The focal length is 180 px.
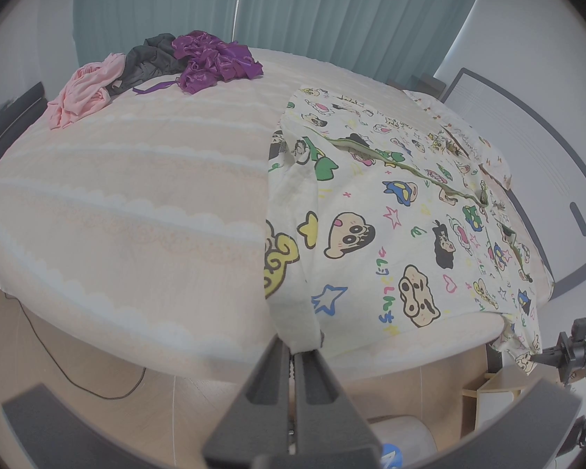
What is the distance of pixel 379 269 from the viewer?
12.0 centimetres

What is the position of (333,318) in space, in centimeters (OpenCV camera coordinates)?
(2.3, 4.8, 9.6)

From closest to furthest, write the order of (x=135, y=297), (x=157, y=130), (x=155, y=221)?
(x=135, y=297), (x=155, y=221), (x=157, y=130)

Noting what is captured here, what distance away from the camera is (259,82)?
32.6 cm

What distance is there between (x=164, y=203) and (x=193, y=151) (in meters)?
0.07

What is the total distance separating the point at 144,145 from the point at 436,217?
338 millimetres

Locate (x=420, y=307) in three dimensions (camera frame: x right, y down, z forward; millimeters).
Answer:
(96, 54, 113)

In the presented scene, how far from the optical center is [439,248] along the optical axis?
15.0 cm

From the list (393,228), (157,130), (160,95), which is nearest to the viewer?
(393,228)

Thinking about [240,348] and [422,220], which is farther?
[422,220]

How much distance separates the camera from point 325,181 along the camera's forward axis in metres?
0.15

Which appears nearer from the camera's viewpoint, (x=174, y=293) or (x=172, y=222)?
(x=174, y=293)

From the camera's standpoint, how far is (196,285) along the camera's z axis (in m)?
0.10

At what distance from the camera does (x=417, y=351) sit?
0.369 feet

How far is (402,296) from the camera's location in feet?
0.37

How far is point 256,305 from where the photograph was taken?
101 mm

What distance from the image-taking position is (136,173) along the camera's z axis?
0.13 metres

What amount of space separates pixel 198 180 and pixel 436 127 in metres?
0.92

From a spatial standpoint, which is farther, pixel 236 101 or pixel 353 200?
pixel 236 101

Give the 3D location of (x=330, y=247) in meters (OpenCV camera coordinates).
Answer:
(0.025, 0.009, 0.121)

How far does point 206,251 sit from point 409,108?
96.2cm

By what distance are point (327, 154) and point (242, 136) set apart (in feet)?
0.33

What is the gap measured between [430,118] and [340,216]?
966 mm
